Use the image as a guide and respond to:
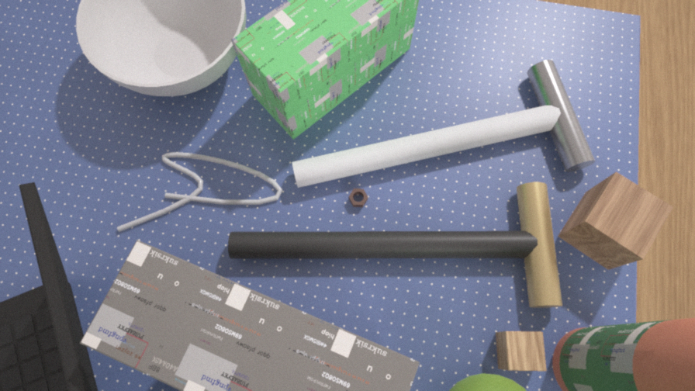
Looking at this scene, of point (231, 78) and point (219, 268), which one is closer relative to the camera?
point (219, 268)

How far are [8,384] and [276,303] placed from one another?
0.32 metres

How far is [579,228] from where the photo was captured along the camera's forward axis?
0.42 m

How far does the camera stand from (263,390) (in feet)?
0.76

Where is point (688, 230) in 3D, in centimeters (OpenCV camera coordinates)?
(89.0, 9.0, 127.1)

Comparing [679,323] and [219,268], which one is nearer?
[679,323]

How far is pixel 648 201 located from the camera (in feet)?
1.33

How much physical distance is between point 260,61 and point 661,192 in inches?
50.55

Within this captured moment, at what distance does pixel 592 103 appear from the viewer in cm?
49.6

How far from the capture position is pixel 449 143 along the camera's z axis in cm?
46.0

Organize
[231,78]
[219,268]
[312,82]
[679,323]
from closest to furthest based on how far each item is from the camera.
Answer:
[679,323], [312,82], [219,268], [231,78]

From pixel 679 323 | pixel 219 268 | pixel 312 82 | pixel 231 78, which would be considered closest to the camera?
pixel 679 323

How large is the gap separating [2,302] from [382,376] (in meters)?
0.38

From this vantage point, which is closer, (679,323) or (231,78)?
(679,323)

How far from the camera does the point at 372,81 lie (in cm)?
50.7

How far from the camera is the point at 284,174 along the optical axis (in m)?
0.48

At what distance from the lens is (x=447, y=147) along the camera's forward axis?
461 millimetres

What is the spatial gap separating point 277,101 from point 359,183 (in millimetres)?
112

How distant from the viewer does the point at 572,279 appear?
444 mm

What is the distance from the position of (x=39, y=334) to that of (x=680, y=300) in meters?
1.37

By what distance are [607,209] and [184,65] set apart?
427mm

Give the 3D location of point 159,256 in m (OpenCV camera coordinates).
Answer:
(-0.097, 0.031, 0.250)

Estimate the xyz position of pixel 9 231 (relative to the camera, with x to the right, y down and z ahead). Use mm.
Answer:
(-321, 34, 463)
